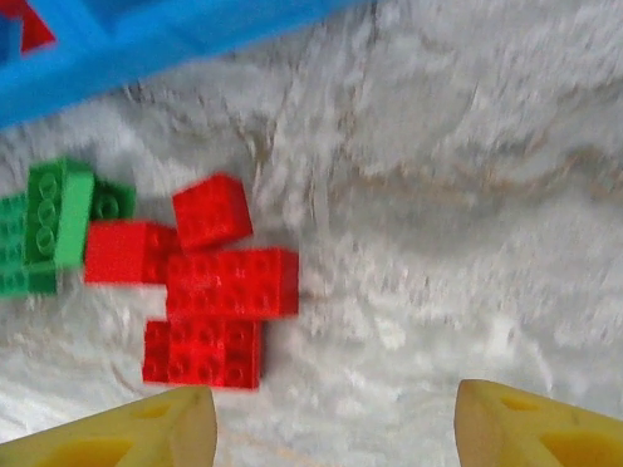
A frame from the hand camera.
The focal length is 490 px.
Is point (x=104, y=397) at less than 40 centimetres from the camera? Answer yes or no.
yes
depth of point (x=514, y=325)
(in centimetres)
The camera is 19.5 centimetres from point (x=514, y=325).
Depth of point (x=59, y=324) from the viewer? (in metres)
The depth is 0.299 metres.
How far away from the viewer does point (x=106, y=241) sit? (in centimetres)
Close to 25.1 centimetres.
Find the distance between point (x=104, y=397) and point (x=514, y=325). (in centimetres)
It comes to 21.9 centimetres.
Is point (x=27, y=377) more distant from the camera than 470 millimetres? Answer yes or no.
no
